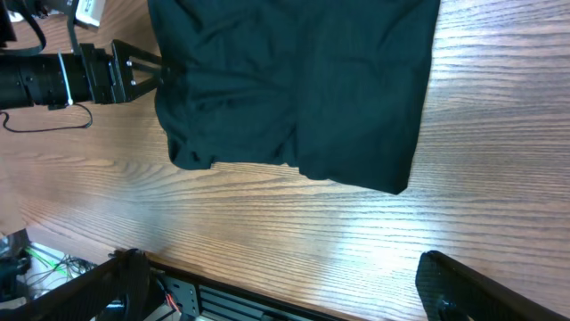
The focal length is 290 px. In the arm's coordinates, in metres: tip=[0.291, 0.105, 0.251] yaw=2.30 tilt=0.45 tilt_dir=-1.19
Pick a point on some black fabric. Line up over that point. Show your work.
Black fabric: pixel (291, 89)
Where the gripper would land: (377, 135)
Offset right in the image: about -0.104 m
Offset up in the image: about 0.044 m
Image right, in the arm's axes = (cos(yaw), sin(yaw)) = (cos(2.30), sin(2.30)) = (-0.666, 0.746)
Image up, in the arm's axes = (-sin(yaw), cos(yaw)) = (-0.746, -0.666)
Move = offset right * image right + offset up * image up = -0.104 * (-0.666, 0.746) + 0.044 * (-0.746, -0.666) = (0.036, -0.107) m
Goal = tip + move = (0.291, 0.105) + (0.036, -0.107) = (0.327, -0.002) m
Distance to move = sqrt(0.036^2 + (-0.107)^2) = 0.113 m
Already lined up (within 0.02 m)? 0.113 >= 0.02, so no
